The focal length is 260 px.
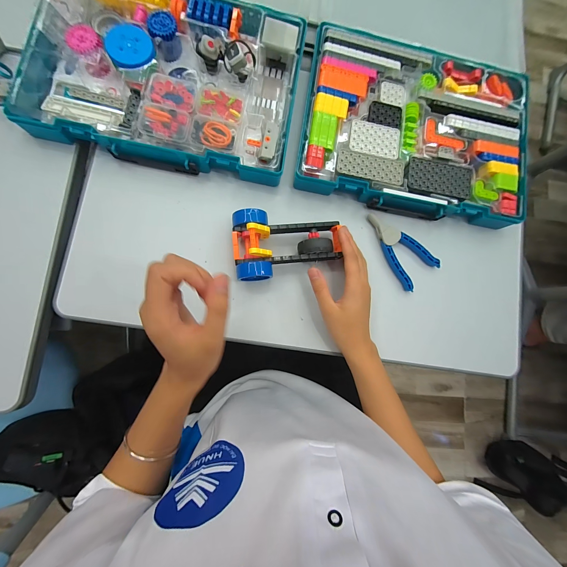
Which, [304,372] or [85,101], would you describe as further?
[304,372]

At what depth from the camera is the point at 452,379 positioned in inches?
41.96

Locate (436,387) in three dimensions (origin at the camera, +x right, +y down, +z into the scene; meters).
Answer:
(0.627, 0.426, 1.055)

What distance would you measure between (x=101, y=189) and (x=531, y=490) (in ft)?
4.911

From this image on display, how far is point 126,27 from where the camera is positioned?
356 millimetres

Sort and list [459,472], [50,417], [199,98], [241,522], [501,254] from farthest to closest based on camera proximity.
[459,472] > [50,417] > [501,254] > [199,98] > [241,522]

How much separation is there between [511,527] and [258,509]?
0.300 m

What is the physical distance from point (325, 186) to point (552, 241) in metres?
1.379

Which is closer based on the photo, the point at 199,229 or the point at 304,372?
the point at 199,229

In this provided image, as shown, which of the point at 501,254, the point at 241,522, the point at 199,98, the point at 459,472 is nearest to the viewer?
the point at 241,522

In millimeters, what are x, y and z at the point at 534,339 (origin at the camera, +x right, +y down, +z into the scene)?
(1039, 230, 1065)

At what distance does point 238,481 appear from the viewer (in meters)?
0.198

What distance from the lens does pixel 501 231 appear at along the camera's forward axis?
1.393 feet

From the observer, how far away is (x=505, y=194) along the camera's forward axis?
1.320ft

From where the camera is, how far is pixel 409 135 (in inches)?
15.43

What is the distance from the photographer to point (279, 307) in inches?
15.09

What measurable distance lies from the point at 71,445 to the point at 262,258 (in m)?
0.586

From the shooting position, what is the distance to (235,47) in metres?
0.371

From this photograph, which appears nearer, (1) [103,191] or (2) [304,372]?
(1) [103,191]

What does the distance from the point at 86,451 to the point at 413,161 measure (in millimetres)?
828

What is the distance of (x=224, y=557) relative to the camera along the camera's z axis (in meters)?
0.155

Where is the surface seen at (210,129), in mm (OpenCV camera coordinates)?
(-101, -215, 358)

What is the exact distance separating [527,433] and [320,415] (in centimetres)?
163.8
